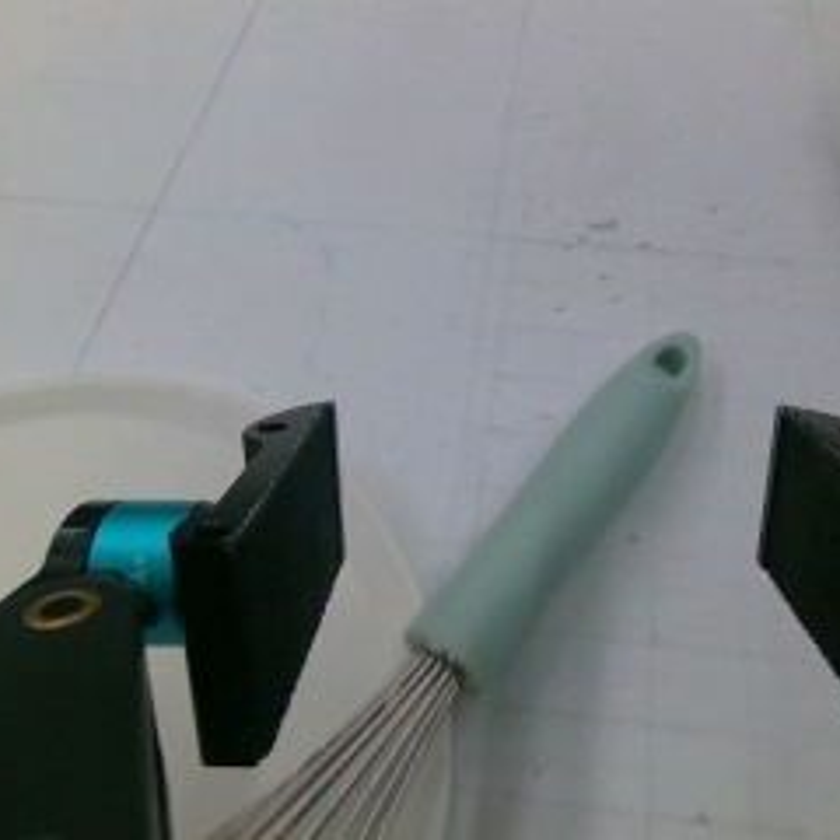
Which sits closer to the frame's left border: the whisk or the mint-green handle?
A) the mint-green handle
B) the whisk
B)
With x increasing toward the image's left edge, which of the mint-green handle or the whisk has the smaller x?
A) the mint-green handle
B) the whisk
A)
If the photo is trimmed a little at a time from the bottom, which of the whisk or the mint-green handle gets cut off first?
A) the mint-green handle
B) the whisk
B)
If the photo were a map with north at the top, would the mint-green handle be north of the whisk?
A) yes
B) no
A)
